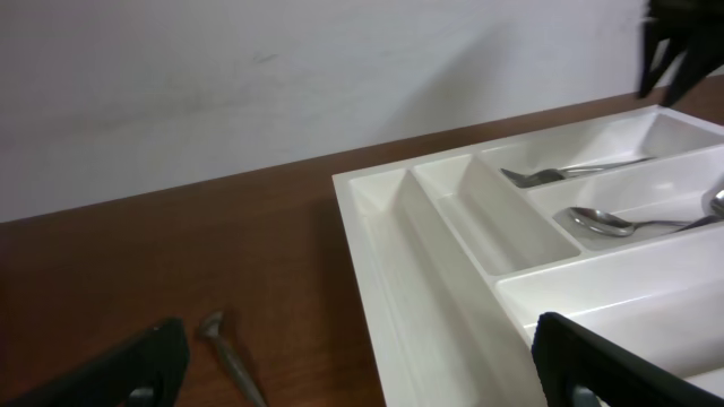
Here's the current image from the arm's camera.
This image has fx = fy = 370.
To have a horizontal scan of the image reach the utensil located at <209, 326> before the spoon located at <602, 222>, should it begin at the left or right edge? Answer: left
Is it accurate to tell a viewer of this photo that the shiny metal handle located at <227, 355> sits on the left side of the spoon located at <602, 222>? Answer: yes
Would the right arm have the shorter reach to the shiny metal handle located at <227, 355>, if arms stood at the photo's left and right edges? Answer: no
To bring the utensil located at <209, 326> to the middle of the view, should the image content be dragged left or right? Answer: right
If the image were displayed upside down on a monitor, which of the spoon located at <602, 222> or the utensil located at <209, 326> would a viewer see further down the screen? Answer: the spoon
